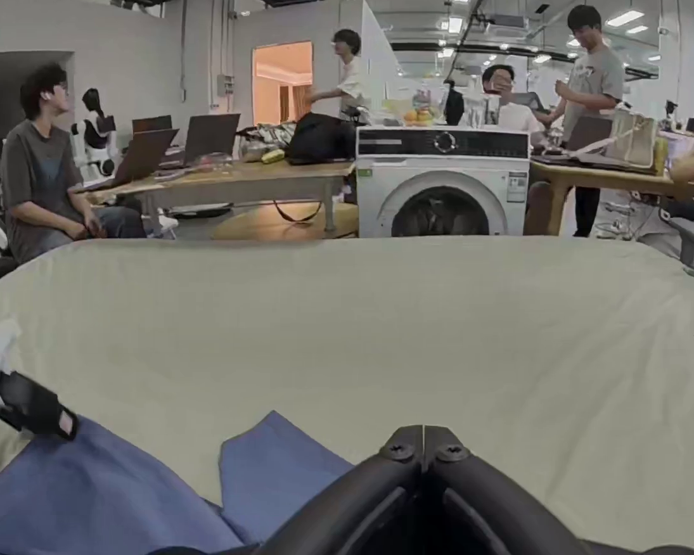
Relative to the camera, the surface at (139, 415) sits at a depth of 366 millimeters.
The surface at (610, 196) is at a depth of 3891 millimeters.
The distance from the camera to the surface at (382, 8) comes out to 6278 millimeters.
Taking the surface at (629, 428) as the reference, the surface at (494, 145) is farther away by 785 millimeters.
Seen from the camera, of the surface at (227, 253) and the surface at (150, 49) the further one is the surface at (150, 49).
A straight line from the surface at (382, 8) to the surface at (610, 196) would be 5992 millimeters long.
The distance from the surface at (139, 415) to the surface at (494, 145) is 1157 millimeters.
